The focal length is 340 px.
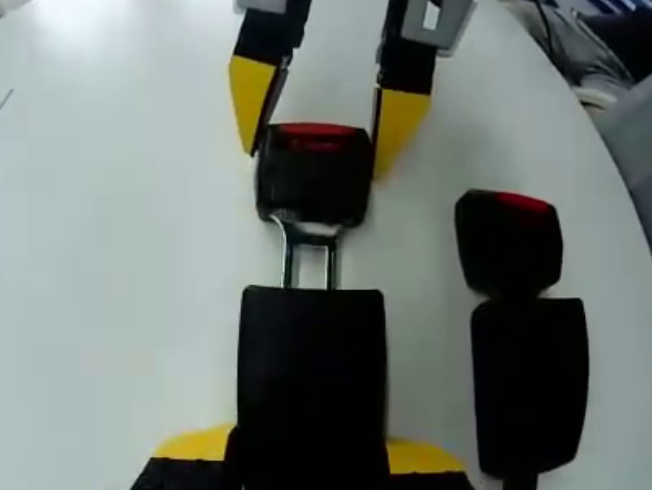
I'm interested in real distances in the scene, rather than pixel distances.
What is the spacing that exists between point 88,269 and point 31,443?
0.310 ft

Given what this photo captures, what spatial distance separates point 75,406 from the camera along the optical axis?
4.31 inches

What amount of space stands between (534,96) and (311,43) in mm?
192

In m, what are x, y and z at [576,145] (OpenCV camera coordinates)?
(0.206, -0.085, 0.219)

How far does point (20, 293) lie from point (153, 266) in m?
0.086

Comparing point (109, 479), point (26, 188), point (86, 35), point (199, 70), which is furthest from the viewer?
point (86, 35)

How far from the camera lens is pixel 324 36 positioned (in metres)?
0.240

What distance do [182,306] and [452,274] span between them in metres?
0.124

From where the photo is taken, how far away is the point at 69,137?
0.177 m

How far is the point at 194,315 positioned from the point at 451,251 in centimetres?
12.3

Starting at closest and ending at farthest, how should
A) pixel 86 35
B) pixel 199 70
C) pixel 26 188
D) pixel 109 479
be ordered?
pixel 109 479, pixel 26 188, pixel 199 70, pixel 86 35

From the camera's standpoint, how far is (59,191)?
0.517 feet

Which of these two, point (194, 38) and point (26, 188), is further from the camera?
point (194, 38)

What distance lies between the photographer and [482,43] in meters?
0.271

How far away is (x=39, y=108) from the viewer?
0.192 meters

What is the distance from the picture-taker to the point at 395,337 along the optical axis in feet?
0.459

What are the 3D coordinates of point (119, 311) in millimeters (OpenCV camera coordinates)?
(-92, 29, 132)

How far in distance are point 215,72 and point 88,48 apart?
6.59 inches

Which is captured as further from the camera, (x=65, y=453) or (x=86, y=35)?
(x=86, y=35)

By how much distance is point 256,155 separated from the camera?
0.575 ft

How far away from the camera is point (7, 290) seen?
12.7 centimetres

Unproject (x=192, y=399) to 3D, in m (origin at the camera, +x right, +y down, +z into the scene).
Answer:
(-0.053, 0.061, 0.120)

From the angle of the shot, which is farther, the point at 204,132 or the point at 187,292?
the point at 204,132
